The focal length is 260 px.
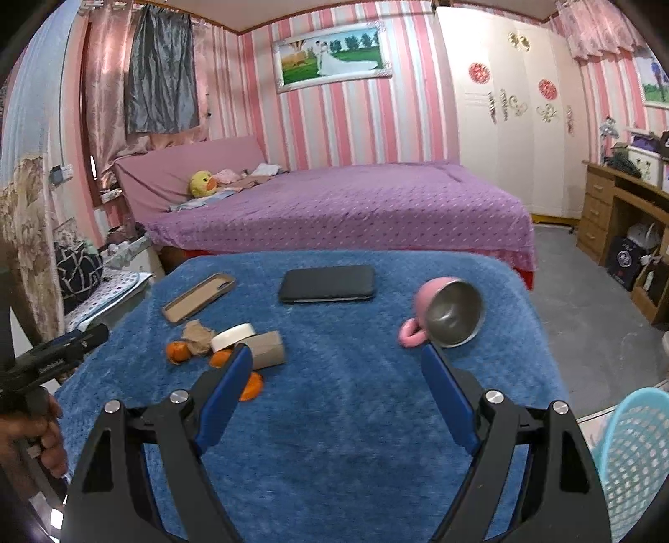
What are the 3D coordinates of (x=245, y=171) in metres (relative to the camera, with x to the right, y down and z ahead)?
(-0.980, -1.132, 2.541)

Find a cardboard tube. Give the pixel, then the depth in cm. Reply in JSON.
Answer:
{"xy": [267, 350], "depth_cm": 27.4}

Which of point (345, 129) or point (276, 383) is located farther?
point (345, 129)

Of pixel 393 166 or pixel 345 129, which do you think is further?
pixel 345 129

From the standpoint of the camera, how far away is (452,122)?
1.966 m

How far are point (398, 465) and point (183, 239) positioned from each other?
148.0 cm

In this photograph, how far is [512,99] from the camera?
1.478m

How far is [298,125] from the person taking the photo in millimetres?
2648

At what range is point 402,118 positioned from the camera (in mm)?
2360

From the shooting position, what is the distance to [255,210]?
1.172m

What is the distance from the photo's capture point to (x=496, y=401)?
0.065 meters

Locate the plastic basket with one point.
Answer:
(639, 455)

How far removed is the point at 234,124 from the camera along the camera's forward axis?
97.62 inches

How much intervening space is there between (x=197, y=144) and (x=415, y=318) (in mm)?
2411

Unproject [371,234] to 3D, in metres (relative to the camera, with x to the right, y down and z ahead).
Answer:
(0.142, -0.160, 1.016)

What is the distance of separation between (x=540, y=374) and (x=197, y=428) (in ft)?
1.023

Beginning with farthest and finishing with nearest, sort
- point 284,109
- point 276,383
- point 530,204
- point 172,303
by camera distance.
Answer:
point 284,109 → point 530,204 → point 172,303 → point 276,383

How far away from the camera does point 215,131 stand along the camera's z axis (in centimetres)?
218.4

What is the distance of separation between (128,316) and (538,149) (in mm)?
2885
